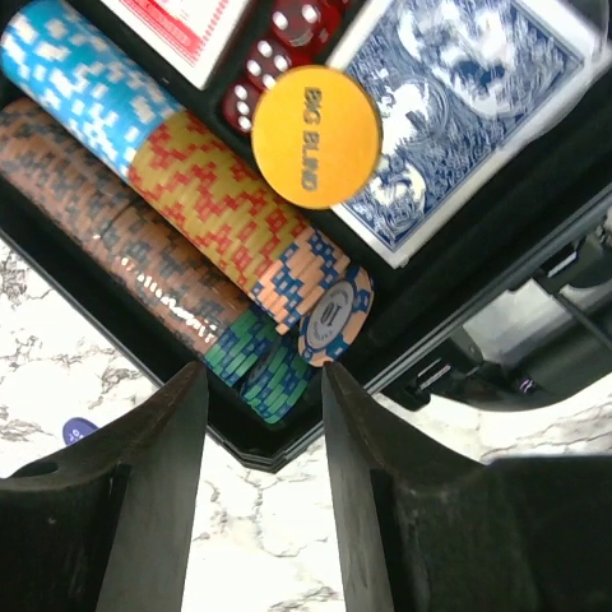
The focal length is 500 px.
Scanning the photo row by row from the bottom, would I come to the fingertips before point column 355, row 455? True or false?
False
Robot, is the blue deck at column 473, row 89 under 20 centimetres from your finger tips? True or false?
True
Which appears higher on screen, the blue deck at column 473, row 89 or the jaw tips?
The blue deck at column 473, row 89
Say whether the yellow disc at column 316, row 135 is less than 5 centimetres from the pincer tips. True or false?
False
